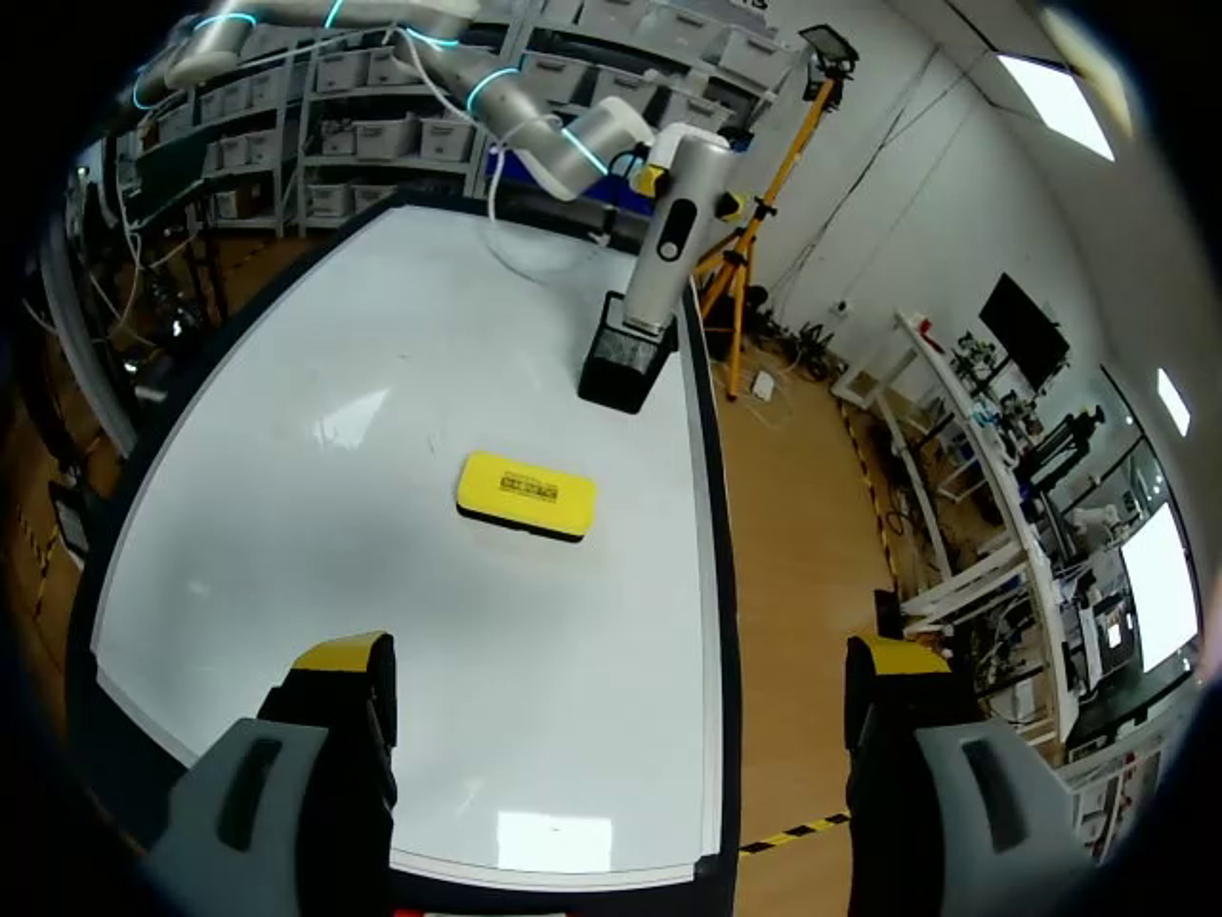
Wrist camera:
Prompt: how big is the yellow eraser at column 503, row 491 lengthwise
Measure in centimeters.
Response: 10.7

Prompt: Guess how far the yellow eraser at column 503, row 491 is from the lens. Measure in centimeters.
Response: 30.4

